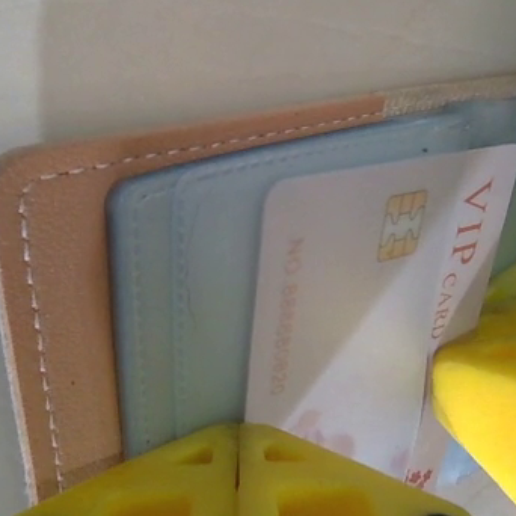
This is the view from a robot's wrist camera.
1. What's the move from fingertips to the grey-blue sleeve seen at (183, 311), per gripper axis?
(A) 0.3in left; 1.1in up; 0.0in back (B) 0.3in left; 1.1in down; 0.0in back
(A) 0.3in left; 1.1in up; 0.0in back
